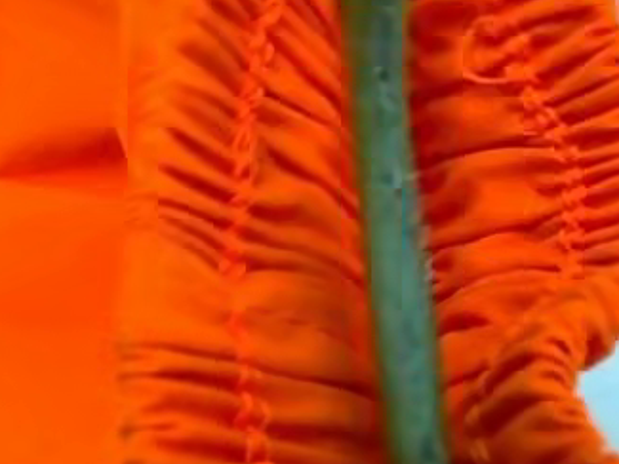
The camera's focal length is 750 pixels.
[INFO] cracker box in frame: No.
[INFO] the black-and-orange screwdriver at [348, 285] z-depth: Black-and-orange screwdriver not visible.
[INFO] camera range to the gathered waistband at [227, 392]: 10 cm.
